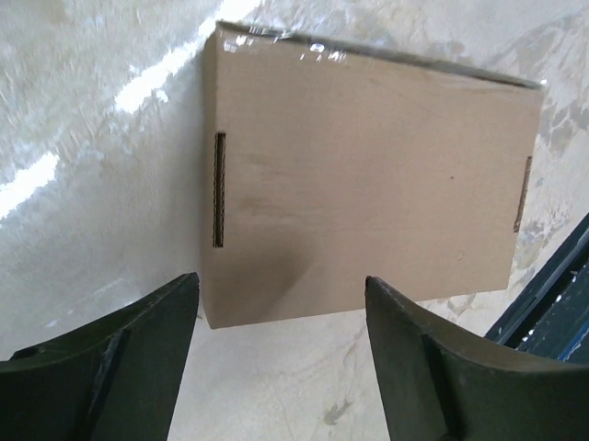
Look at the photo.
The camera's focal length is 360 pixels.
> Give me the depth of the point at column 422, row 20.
21.1 cm.
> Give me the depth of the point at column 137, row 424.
9.2 cm.
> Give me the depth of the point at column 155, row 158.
17.0 cm.
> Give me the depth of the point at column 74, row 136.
15.5 cm.
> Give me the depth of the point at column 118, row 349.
8.2 cm.
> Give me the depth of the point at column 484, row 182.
21.3 cm.
